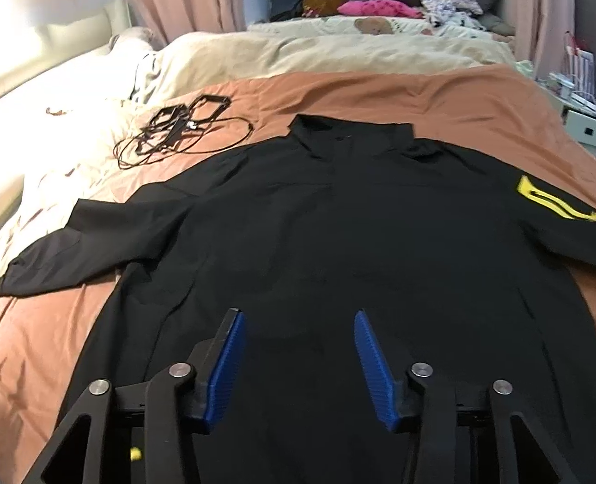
From where the camera is, is the large black jacket seen at (342,257) the more distant one compared to the spot at (345,398)? (yes/no)
Yes.
Estimate the depth separation of the beige duvet seen at (319,50) relative to the terracotta bedspread seen at (457,100).
Approximately 24.3cm.
Of the two, the spot at (496,336) and the spot at (111,224), which is closest to the camera?
The spot at (496,336).
What's the camera's distance to the spot at (471,320)?
Approximately 21.8cm.
